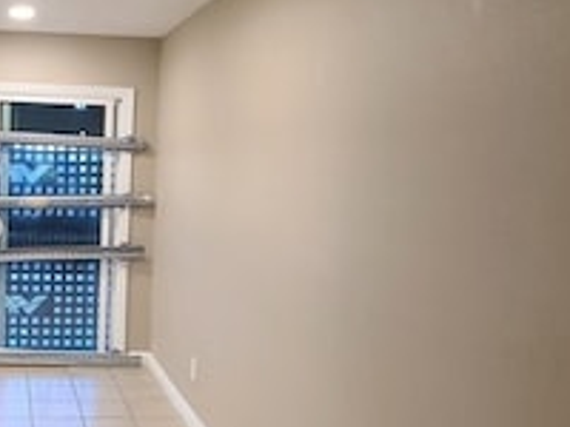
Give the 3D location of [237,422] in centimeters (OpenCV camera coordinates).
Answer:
(-24, 96, 351)

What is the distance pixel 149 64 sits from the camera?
210 inches

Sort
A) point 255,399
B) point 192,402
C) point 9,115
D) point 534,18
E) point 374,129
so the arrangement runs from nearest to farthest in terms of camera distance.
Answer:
point 534,18, point 374,129, point 255,399, point 192,402, point 9,115

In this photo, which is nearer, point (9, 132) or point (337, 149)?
point (337, 149)

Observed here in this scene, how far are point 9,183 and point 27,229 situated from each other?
36 cm

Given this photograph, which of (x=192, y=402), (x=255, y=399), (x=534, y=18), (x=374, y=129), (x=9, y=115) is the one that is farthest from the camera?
(x=9, y=115)

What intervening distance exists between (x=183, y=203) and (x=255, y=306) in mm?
1472

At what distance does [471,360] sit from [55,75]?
3.95 metres

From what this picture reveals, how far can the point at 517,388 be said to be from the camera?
180cm

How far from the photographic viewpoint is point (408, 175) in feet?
7.23

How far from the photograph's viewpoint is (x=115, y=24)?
4670mm

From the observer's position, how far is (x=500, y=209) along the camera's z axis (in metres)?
1.86

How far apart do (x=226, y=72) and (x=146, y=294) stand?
7.25 ft

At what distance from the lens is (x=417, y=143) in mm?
2173

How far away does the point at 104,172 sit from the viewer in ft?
17.7

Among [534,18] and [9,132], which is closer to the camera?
[534,18]

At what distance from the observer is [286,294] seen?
3.01m

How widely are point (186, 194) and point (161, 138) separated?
82 cm

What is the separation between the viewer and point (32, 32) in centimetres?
492

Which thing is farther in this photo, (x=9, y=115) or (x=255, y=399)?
(x=9, y=115)

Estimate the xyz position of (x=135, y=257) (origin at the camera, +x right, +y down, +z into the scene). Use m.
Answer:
(-1.11, 0.32, 5.38)

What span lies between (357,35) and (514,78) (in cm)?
77

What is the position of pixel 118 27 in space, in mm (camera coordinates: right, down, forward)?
(-1096, -1223, 4774)
